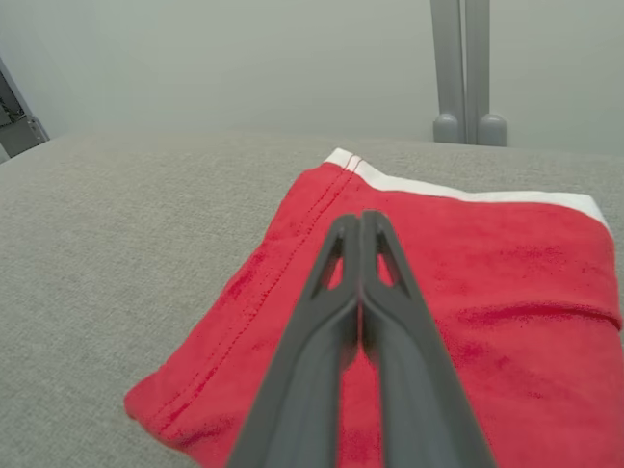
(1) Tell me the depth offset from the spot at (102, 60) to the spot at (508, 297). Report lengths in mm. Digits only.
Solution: -757
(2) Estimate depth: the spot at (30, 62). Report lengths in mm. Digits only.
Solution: 1022
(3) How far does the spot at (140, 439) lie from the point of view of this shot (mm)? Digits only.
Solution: 220
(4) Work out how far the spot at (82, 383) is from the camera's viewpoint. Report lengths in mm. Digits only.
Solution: 251
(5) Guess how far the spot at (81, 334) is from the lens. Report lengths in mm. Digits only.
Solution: 279
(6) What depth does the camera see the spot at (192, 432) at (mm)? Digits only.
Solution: 155
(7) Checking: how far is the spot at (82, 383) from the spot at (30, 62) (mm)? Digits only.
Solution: 1019
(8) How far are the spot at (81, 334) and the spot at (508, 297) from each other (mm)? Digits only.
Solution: 230
